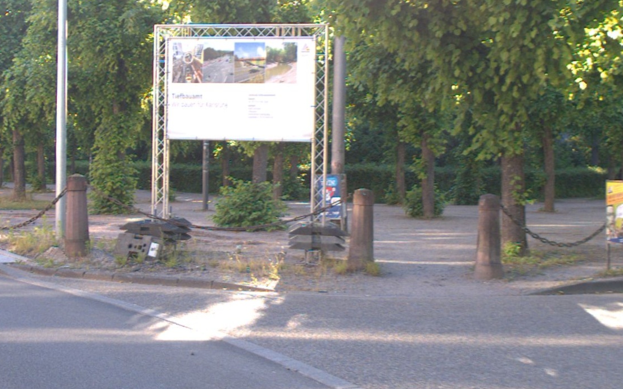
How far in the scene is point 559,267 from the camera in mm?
14292

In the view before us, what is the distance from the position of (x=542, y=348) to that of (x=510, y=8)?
6381mm

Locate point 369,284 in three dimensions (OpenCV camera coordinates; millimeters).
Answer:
(775, 1162, 12317)

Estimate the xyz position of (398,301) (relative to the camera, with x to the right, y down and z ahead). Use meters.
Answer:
(1.03, 1.21, 10.90)

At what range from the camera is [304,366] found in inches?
283

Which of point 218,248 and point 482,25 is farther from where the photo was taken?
point 218,248

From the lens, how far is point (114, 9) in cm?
2574

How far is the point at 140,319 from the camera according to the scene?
30.4 ft

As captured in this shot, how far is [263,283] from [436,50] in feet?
17.2

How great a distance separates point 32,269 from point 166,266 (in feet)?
6.54

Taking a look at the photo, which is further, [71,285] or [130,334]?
[71,285]

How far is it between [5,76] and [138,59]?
22.5 feet

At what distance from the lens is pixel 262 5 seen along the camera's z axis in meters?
18.7

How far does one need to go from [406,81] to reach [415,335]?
875cm

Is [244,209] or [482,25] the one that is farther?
[244,209]

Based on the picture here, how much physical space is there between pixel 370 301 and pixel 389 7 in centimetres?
508

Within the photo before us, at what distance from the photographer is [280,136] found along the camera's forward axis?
1413 centimetres

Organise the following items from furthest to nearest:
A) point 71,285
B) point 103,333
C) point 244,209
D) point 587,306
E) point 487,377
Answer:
point 244,209, point 71,285, point 587,306, point 103,333, point 487,377

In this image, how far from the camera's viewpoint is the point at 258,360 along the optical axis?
7379 mm

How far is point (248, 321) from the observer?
907cm

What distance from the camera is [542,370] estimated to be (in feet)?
23.5

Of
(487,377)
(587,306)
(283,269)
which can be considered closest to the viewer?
(487,377)

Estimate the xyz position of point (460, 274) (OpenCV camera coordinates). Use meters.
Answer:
(2.18, 1.11, 13.54)
